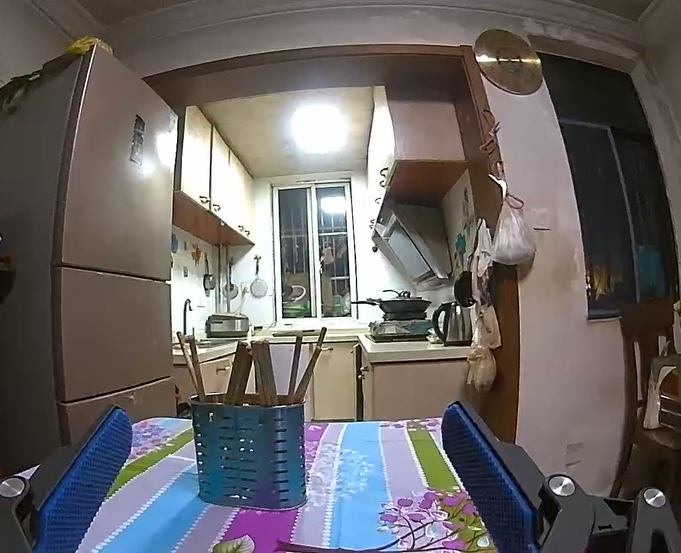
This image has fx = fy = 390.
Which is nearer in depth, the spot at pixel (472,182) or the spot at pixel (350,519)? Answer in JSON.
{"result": "spot at pixel (350,519)"}
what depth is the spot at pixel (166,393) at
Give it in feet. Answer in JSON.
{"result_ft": 4.0}
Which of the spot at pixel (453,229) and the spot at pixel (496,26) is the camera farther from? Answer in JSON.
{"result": "spot at pixel (453,229)"}
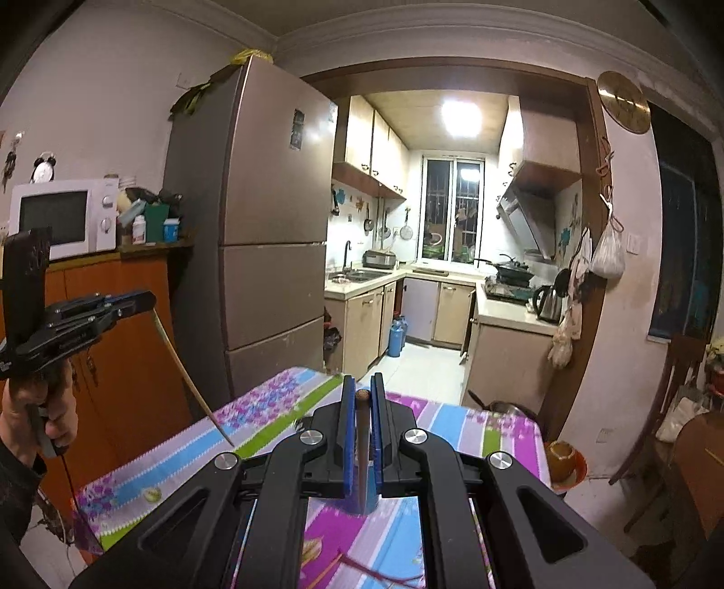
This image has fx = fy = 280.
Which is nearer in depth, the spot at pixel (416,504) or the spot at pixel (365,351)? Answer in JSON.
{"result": "spot at pixel (416,504)"}
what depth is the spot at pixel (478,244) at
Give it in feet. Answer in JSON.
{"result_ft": 10.1}
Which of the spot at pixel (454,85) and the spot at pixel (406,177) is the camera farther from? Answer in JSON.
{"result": "spot at pixel (406,177)"}
